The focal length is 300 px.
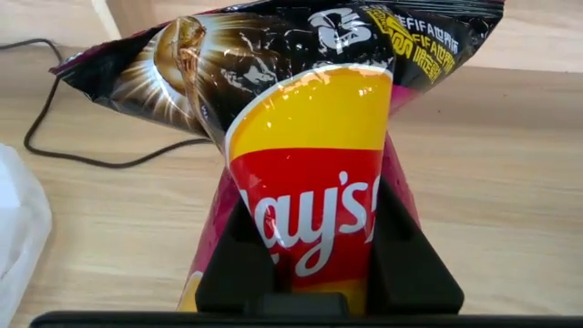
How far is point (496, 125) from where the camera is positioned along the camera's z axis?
0.428m

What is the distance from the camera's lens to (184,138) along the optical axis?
408mm

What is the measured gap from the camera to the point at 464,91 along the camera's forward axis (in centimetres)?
47.3

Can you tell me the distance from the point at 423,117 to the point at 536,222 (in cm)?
18.8

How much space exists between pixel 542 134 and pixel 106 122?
618mm

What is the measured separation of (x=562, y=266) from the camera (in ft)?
0.983

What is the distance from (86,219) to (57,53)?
1.227ft

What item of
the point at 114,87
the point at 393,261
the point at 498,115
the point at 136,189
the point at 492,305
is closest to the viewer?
the point at 393,261

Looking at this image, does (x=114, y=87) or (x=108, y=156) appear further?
(x=108, y=156)

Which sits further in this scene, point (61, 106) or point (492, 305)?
point (61, 106)

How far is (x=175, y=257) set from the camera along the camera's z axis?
0.299 meters

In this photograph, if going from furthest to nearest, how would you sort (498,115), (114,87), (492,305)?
(498,115), (492,305), (114,87)

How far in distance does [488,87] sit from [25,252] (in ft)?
2.065

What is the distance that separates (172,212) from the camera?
331 mm

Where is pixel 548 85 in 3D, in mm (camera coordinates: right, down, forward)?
(413, -127, 477)

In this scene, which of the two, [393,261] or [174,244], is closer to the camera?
[393,261]

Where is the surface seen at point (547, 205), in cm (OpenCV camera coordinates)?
(29.7, 4.7, 34.4)

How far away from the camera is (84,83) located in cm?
9.5

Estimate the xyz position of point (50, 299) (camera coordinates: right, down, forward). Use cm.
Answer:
(-22.0, 12.3, 27.2)

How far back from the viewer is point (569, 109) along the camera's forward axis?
448mm

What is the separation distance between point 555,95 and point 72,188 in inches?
27.35

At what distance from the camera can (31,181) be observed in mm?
300

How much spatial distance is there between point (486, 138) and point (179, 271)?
423 mm
